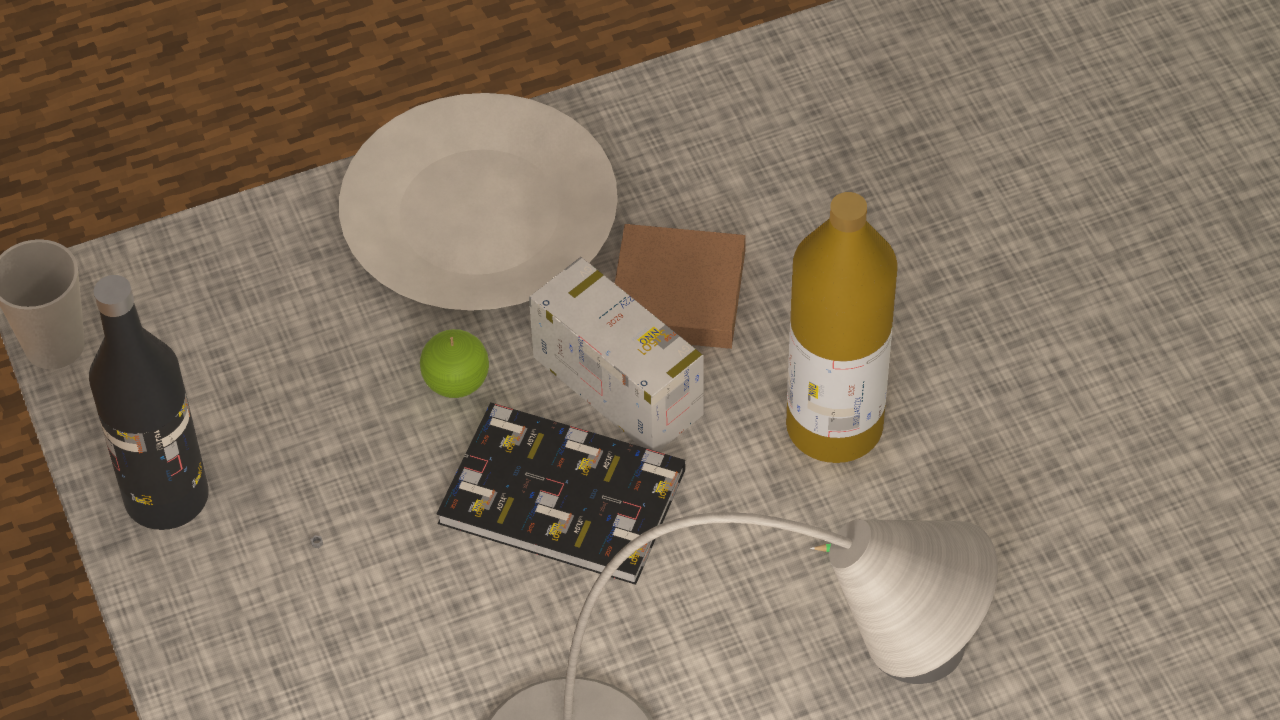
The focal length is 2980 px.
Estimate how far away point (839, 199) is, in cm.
244.3
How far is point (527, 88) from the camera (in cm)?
377.9
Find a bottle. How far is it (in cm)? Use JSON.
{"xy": [840, 335], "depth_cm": 250.9}
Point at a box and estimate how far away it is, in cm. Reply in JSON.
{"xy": [685, 279], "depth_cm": 275.3}
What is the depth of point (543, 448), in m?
2.659
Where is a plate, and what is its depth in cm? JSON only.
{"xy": [476, 200], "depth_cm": 284.3}
